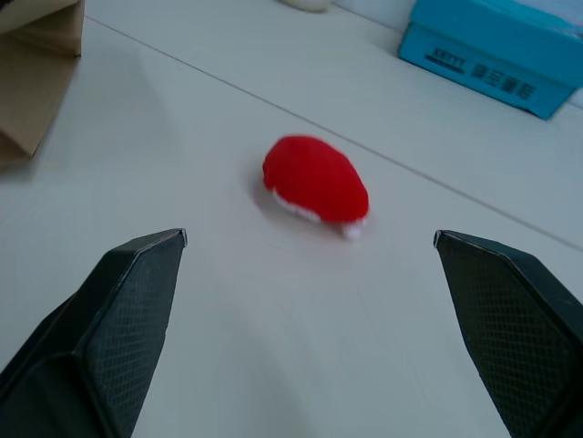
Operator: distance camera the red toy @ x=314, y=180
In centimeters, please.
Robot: ~20.3 cm
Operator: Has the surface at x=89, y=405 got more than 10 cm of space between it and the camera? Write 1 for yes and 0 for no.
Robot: 0
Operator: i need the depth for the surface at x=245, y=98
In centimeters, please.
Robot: ~31.7 cm
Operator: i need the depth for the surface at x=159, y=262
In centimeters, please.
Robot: ~8.2 cm
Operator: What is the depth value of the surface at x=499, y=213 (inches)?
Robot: ~11.2 in
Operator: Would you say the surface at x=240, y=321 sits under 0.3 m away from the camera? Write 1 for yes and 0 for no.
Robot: 1
